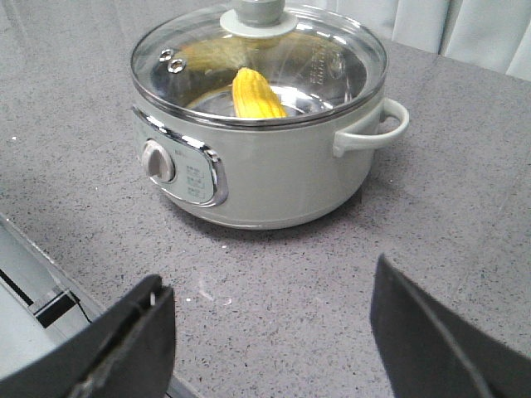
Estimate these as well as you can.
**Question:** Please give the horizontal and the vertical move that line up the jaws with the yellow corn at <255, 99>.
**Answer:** left by 1.3 cm, then up by 1.0 cm

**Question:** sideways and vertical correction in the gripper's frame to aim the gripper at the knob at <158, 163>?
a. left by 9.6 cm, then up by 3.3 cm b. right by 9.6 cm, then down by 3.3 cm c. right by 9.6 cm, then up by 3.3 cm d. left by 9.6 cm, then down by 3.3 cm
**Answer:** d

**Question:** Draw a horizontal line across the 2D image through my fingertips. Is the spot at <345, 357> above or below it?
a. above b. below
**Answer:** b

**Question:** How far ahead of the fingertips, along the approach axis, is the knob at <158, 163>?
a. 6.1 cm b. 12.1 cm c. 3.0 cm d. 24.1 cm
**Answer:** d

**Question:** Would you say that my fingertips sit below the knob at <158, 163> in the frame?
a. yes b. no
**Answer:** a

